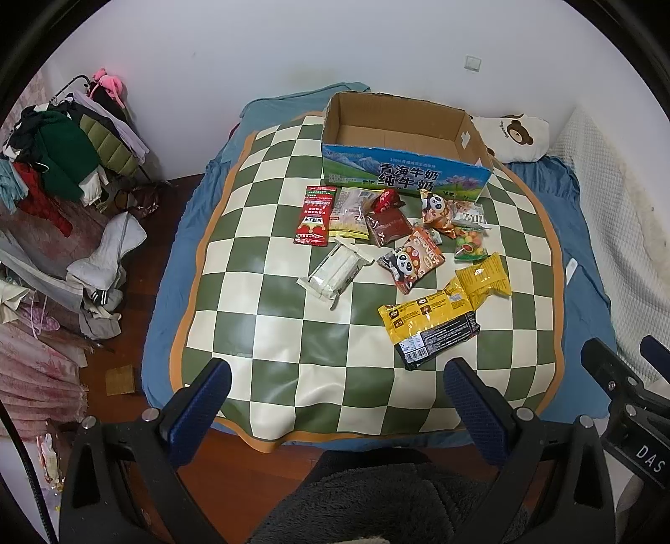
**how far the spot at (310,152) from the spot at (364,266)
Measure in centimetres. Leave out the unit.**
31.6

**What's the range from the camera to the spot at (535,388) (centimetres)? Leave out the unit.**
42.9

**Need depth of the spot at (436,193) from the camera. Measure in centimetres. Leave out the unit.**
50.2

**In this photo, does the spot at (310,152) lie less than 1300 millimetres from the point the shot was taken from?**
Yes

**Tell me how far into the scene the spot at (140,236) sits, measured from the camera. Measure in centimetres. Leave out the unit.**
149.8

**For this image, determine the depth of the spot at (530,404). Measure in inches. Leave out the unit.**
16.8

